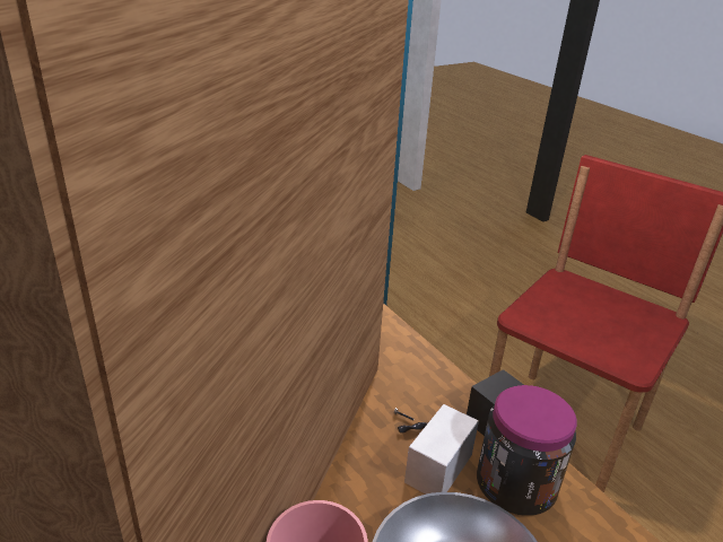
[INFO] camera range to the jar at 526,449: 59 cm
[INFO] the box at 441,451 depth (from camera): 63 cm
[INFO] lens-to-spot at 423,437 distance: 64 cm
